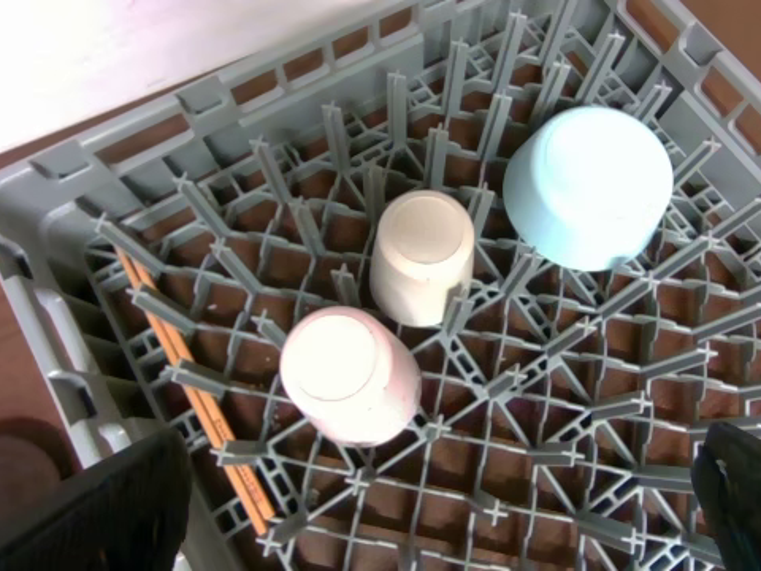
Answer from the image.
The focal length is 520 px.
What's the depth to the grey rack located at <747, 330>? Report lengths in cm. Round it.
39 centimetres.
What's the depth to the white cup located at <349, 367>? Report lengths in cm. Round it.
25 centimetres.
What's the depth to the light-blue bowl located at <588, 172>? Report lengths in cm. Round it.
34 centimetres.
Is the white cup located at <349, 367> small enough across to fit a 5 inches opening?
Yep.
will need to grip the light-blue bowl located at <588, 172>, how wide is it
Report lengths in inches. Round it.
4 inches.
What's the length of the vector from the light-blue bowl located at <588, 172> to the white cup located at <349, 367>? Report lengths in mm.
201 millimetres.
